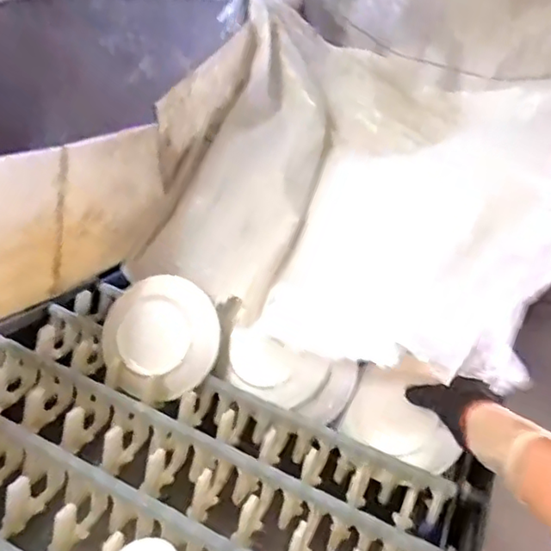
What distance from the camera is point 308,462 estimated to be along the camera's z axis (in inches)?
24.82

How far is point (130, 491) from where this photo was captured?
0.544m

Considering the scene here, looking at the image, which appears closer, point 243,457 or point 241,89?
point 243,457

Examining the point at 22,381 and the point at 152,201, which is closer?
the point at 22,381

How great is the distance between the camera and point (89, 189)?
755mm

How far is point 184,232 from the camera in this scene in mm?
913

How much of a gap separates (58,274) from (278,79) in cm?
51.1

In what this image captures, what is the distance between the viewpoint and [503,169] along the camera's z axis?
0.658m

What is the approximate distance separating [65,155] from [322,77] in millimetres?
556

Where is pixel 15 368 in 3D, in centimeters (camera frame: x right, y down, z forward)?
(-31.0, 11.2, 70.2)

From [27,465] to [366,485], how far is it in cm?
35.8

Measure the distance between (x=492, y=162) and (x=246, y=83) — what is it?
1.622 feet

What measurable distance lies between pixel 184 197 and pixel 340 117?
0.309 meters

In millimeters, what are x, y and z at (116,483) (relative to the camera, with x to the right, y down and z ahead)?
(-148, 193, 547)

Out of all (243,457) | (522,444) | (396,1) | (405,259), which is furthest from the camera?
(396,1)

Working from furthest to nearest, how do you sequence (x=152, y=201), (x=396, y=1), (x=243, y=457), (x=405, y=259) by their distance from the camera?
(x=396, y=1)
(x=152, y=201)
(x=405, y=259)
(x=243, y=457)

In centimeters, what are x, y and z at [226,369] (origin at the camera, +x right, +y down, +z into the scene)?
(-5.9, 11.5, 71.8)

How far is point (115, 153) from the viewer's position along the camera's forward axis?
0.778m

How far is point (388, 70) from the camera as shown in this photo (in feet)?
3.478

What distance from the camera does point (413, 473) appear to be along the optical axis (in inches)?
25.19

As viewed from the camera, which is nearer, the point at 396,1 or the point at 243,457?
the point at 243,457

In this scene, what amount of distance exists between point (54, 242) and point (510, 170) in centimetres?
55.1

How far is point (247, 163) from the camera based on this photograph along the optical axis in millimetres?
980
